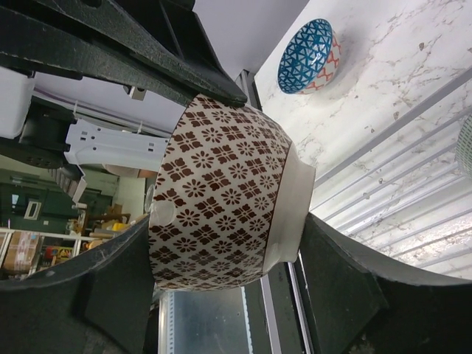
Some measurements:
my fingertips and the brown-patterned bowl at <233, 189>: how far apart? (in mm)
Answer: About 33 millimeters
